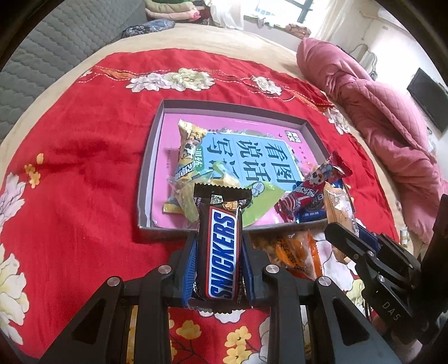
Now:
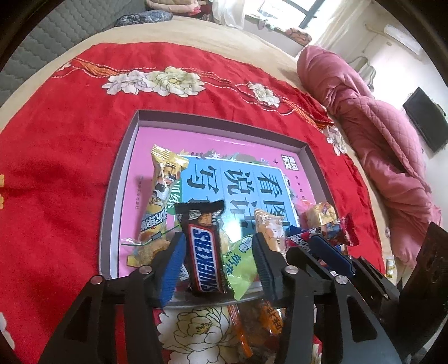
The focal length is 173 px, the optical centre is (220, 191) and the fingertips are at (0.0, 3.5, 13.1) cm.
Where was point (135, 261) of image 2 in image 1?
[171, 206]
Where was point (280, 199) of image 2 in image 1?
[286, 163]
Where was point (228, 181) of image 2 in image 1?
[240, 148]
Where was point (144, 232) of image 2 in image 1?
[179, 180]
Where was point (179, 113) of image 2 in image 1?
[196, 100]
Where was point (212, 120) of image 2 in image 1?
[223, 104]
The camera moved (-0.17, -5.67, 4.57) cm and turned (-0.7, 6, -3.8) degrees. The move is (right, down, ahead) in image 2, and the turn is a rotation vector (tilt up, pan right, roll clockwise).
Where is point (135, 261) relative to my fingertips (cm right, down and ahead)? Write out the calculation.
In image 1: (171, 206)
Lens distortion: too large to triangulate
Depth by eye ≈ 13.4 cm
Right of the camera ≈ -7.7 cm
Down from the camera ≈ 6.3 cm
From the fingertips = (right, down, depth) − fingertips = (-7.7, 6.3, 13.4) − (0.0, 3.5, 13.1) = (-7.7, 2.8, 0.3) cm
If I closed now, would that point be between the fingertips? no
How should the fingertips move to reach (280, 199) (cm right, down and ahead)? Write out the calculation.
In image 1: (286, 163)
Lens distortion: too large to triangulate
Depth by eye ≈ 23.8 cm
Right of the camera ≈ 8.7 cm
Down from the camera ≈ 1.1 cm
From the fingertips = (right, down, depth) − fingertips = (8.7, 1.1, 23.8) − (0.0, 3.5, 13.1) = (8.7, -2.4, 10.7) cm
If I closed now, would that point be between the fingertips? no
